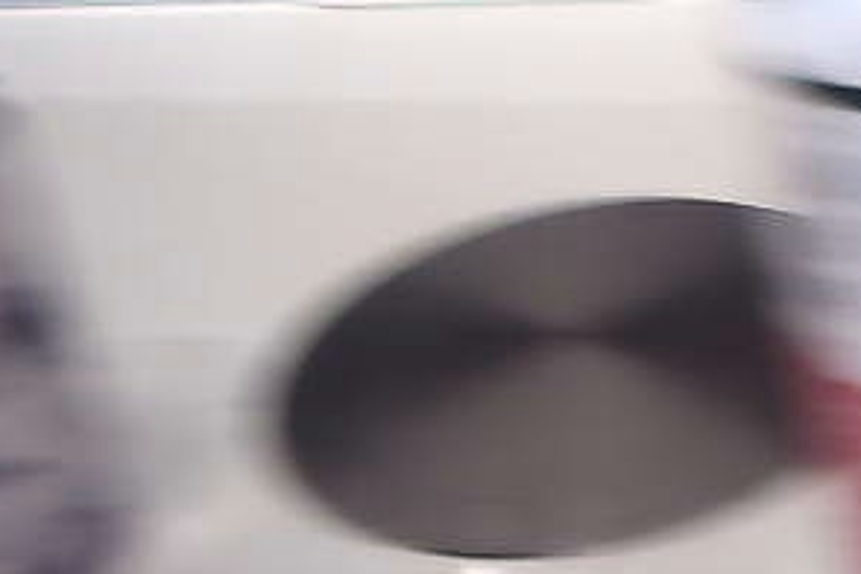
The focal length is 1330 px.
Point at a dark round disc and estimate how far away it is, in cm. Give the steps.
Location: (560, 388)
Edges: (289, 408), (775, 359)
Apparent size = √((775 - 289)² + (408 - 359)²) = 488 px
Actual size ≈ 12.7 cm
Distance = focal length × actual size / apparent size = 1330 × 12.7 / 488 = 34.6 cm
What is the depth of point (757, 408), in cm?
31.5
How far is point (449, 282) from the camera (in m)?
0.398
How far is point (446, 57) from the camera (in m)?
0.608
